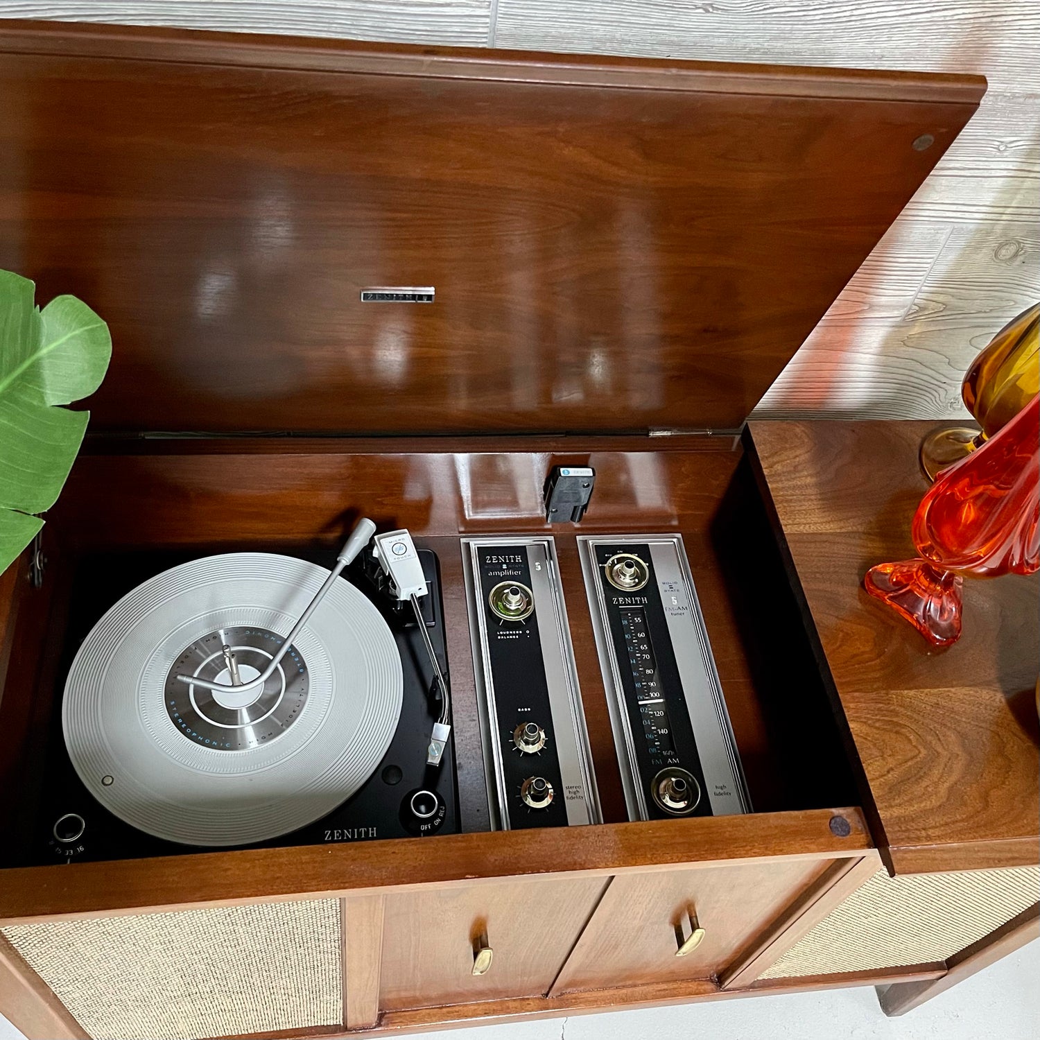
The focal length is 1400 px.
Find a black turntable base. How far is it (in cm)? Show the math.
Position in the image: (353, 821)
Edge pixels: (44, 755), (437, 715)
Size in pixels = √((437 - 44)² + (755 - 715)²) = 395 px
Real size ≈ 31.0 cm
Depth = focal length × real size / size in pixels = 1400 × 31.0 / 395 = 109.9 cm
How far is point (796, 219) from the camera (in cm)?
101.6
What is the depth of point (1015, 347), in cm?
109.5
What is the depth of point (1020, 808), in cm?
105.6
